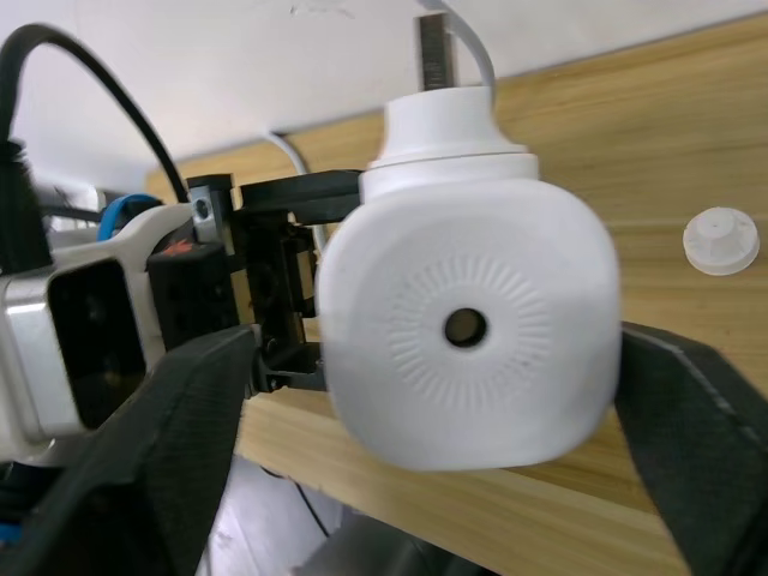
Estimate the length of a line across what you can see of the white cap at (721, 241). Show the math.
Real size ~ 3.2 cm
Opposite edges: (721, 207), (721, 275)
Size in pixels = 275 - 207 = 68 px
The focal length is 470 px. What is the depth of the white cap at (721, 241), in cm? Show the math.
Distance = focal length * real size / size in pixels = 470 * 3.2 / 68 = 22.1 cm
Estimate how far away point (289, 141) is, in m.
0.44
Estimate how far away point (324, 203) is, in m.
0.15
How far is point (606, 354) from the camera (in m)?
0.08
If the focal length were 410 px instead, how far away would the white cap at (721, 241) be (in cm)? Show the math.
Distance = focal length * real size / size in pixels = 410 * 3.2 / 68 = 19.3 cm
